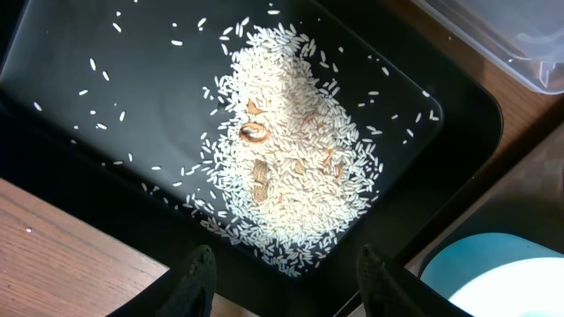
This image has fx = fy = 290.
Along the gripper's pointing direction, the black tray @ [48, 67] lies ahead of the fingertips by 11.0 cm.
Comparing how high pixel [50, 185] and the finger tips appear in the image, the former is higher.
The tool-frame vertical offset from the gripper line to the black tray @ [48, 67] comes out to 4.6 cm up.
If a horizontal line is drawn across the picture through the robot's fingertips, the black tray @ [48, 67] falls above it.
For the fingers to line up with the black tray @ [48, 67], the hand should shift 14.5 cm to the left.
